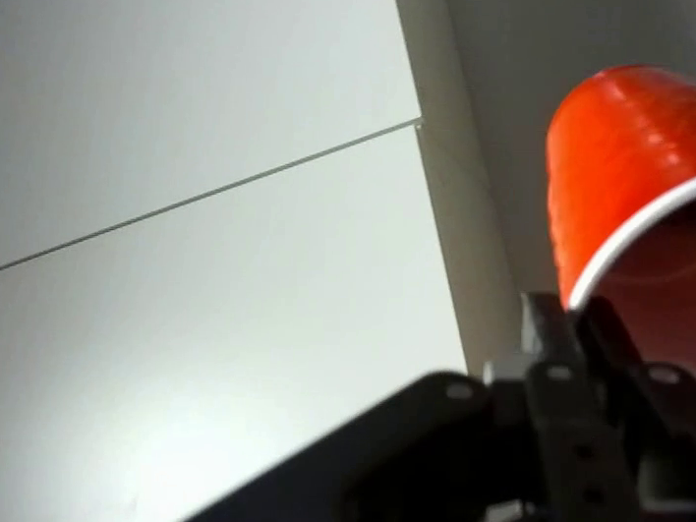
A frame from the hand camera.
- the spot at pixel x=179, y=120 depth from viewpoint: 73 centimetres.
- the spot at pixel x=447, y=341 depth from viewpoint: 57 centimetres.
- the spot at pixel x=310, y=8 depth from viewpoint: 68 centimetres.
- the spot at pixel x=93, y=139 depth from viewpoint: 78 centimetres.
- the spot at pixel x=175, y=100 depth from viewpoint: 74 centimetres.
